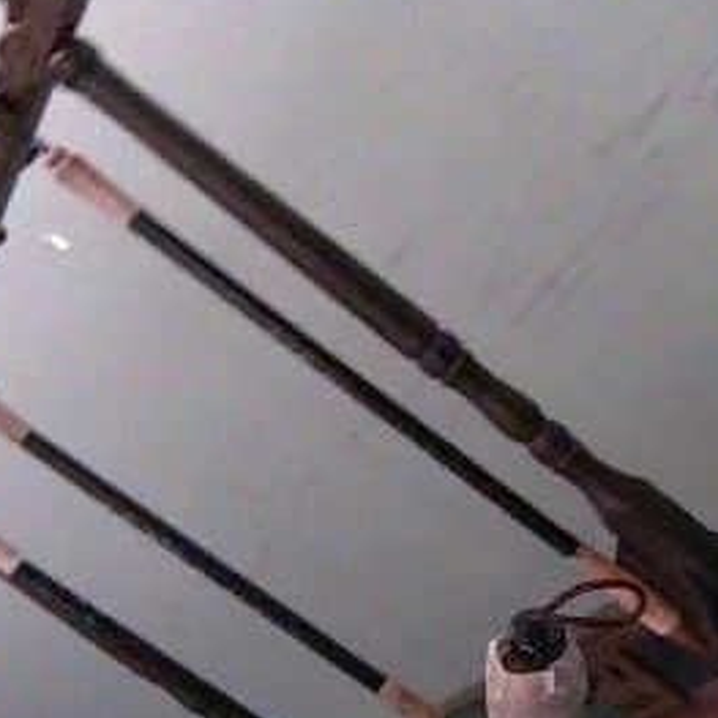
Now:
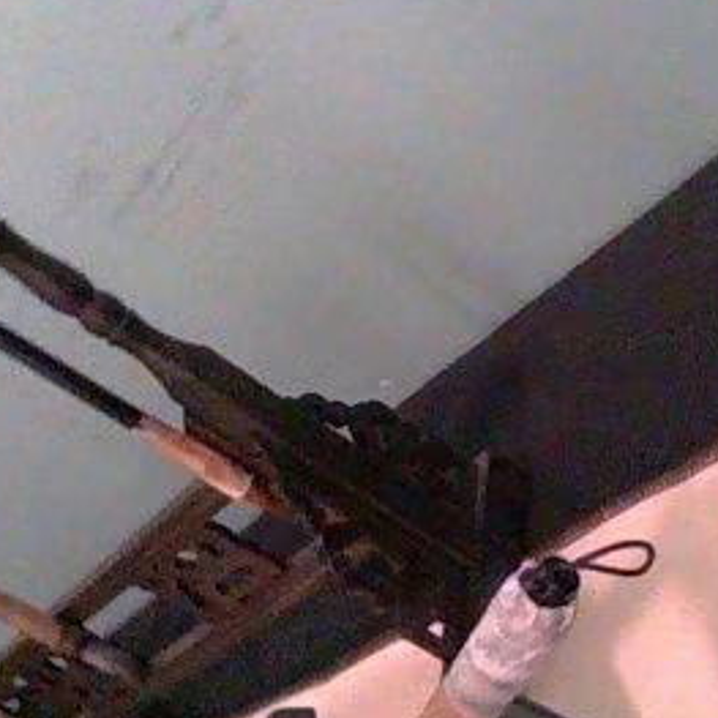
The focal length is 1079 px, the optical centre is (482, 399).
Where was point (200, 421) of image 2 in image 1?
[632, 553]
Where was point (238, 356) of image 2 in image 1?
[617, 457]
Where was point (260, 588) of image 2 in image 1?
[661, 716]
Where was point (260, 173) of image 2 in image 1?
[664, 283]
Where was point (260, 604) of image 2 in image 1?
out of view
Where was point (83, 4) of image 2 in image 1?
[512, 122]
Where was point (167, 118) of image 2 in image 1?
[579, 229]
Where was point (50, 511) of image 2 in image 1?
[414, 588]
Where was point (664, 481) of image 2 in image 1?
out of view
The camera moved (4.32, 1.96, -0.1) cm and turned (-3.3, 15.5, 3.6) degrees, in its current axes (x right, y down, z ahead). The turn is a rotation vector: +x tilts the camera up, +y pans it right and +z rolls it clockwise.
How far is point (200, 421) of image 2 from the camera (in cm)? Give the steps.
Match in image 1: (632, 553)
Lens distortion: small
Corrected for the turn = (632, 553) rotated by (3.3, -15.5, -3.6) degrees = (346, 489)
Shift in x = 346 - 200 = 146 px
Pixels from centre = 346 - 482 = -136 px
Depth = (focal length * move right - pixels from centre * move ahead) / shift = (1079 * 4.32 - (-136) * (-0.1)) / 146 = (4661.28 - 13.6) / 146 = 4647.68 / 146 = 31.8 cm
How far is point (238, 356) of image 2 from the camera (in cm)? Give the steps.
Match in image 1: (617, 457)
Lens distortion: small
Corrected for the turn = (617, 457) rotated by (3.3, -15.5, -3.6) degrees = (325, 395)
Shift in x = 325 - 238 = 87 px
Pixels from centre = 325 - 482 = -157 px
Depth = (focal length * move right - pixels from centre * move ahead) / shift = (1079 * 4.32 - (-157) * (-0.1)) / 87 = (4661.28 - 15.7) / 87 = 4645.58 / 87 = 53.4 cm
